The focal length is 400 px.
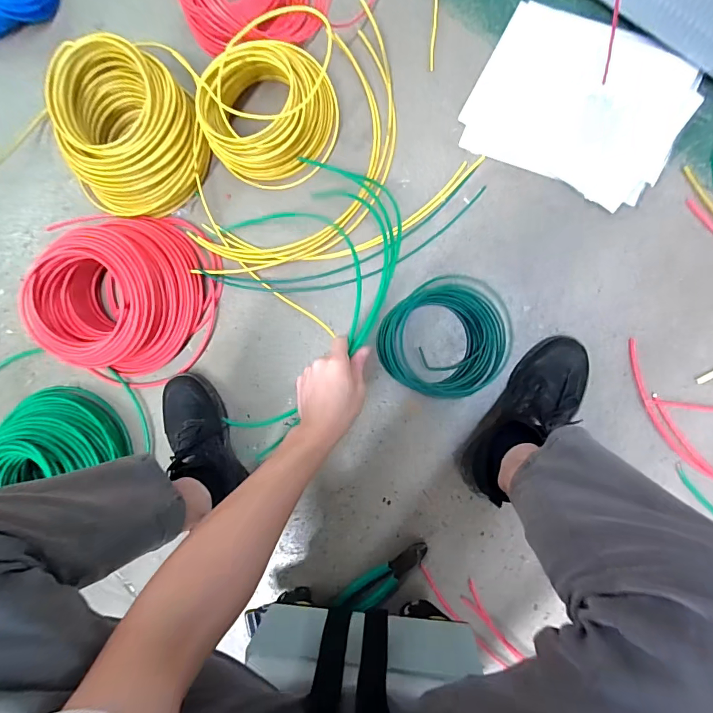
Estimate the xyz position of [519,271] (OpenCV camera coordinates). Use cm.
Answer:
(26.8, -14.0, 66.2)

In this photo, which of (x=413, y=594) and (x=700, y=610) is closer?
(x=700, y=610)

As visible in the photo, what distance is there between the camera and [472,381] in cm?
61.8

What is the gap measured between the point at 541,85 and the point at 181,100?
58.2cm

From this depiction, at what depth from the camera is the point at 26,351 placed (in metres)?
0.772

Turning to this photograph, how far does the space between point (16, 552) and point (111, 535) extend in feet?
0.266

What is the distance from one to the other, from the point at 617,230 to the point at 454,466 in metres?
0.455

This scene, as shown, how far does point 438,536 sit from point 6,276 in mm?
936

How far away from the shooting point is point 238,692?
14.98 inches

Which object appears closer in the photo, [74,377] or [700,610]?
[700,610]

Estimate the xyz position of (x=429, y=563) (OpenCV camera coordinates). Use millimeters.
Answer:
(122, 345, 673)

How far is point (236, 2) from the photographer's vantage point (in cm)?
64.9

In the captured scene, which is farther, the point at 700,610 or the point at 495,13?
the point at 495,13

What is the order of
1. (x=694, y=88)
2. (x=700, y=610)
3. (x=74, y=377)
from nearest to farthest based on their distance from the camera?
(x=700, y=610)
(x=694, y=88)
(x=74, y=377)

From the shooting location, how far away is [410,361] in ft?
2.266

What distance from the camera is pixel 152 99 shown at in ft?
2.062

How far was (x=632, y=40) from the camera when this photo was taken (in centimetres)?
60.9

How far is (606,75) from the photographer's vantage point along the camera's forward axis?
0.622 metres

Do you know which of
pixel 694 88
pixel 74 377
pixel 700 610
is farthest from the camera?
pixel 74 377

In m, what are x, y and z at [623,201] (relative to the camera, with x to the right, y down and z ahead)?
(0.421, -0.244, 0.635)

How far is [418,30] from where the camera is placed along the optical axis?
0.670m

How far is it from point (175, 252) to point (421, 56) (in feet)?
1.744

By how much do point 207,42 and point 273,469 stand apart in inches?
29.01
